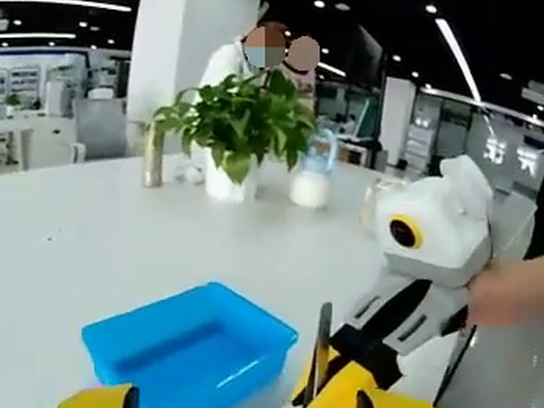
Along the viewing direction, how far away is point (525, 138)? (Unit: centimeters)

Roughly 419.1 centimeters

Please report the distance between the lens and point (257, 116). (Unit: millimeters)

Roughly 715 millimeters

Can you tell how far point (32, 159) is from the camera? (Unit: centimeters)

Roughly 221.2 centimeters

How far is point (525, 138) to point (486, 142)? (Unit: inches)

Roughly 28.9 inches

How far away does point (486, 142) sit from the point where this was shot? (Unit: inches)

Roughly 183.4 inches

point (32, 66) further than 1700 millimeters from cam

Yep

